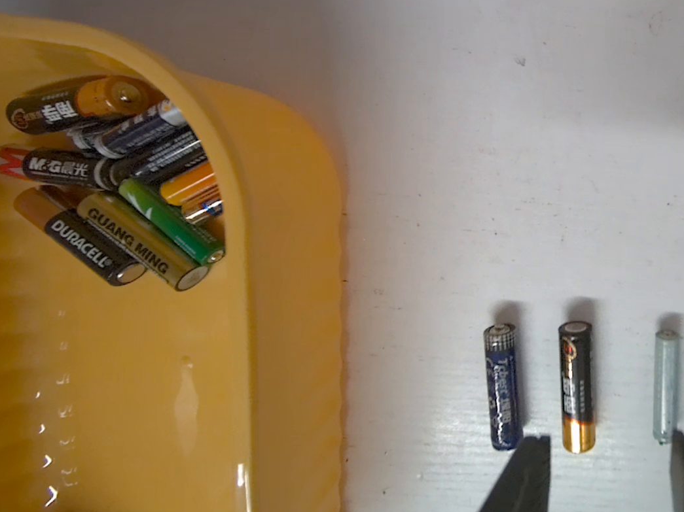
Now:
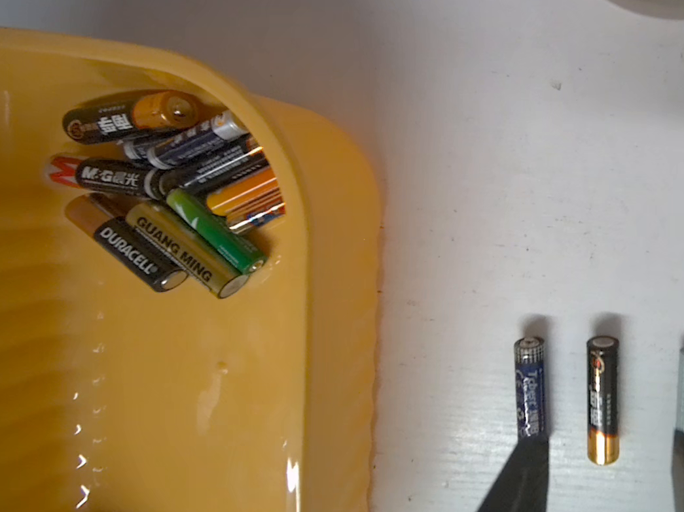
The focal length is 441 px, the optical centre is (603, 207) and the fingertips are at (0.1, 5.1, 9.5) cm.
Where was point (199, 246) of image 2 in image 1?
[154, 237]
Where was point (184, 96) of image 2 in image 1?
[131, 81]
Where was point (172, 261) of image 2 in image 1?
[127, 254]
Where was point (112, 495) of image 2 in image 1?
[82, 494]
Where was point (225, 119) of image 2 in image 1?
[171, 104]
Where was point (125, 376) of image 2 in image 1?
[88, 374]
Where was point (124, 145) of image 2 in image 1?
[72, 135]
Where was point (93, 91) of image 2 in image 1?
[36, 79]
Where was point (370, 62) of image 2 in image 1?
[325, 43]
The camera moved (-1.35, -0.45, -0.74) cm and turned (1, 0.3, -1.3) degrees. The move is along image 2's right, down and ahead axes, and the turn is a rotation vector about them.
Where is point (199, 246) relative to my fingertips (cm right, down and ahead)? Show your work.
Same point in image 1: (154, 237)
Lens distortion: small
Corrected for the turn = (154, 237) rotated by (-1, -0.3, 1.3) degrees = (148, 235)
Shift in x = 148 − 199 = -51 px
Pixels from centre = 148 − 603 = -455 px
Depth = (focal length × move right − pixels from centre × move ahead) / shift = (441 × (-1.35) − (-455) × (-0.74)) / (-51) = (-595.35 − 336.7) / (-51) = -932.05 / (-51) = 18.3 cm
Right of the camera = (x − centre x) × depth / focal length = (199 − 603) × 18.3 / 441 = -16.8 cm
Down from the camera = (y − centre y) × depth / focal length = (246 − 207) × 18.3 / 441 = 1.6 cm
From the fingertips = (right, down, depth) − fingertips = (-16.8, 1.6, 18.3) − (0.1, 5.1, 9.5) = (-16.9, -3.5, 8.8) cm
Between the fingers? no
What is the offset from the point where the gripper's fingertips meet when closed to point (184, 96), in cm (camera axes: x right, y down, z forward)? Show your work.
Same point in image 1: (131, 81)
Lens distortion: small
Corrected for the turn = (131, 81) rotated by (-1, -0.3, 1.3) degrees = (131, 78)
Shift in x = 131 − 184 = -53 px
Pixels from centre = 131 − 603 = -472 px
Depth = (focal length × move right − pixels from centre × move ahead) / shift = (441 × (-1.35) − (-472) × (-0.74)) / (-53) = (-595.35 − 349.28) / (-53) = -944.63 / (-53) = 17.8 cm
Right of the camera ≈ -17.0 cm
Down from the camera ≈ -4.2 cm
From the fingertips = (right, down, depth) − fingertips = (-17.0, -4.2, 17.8) − (0.1, 5.1, 9.5) = (-17.1, -9.3, 8.3) cm
Between the fingers? no
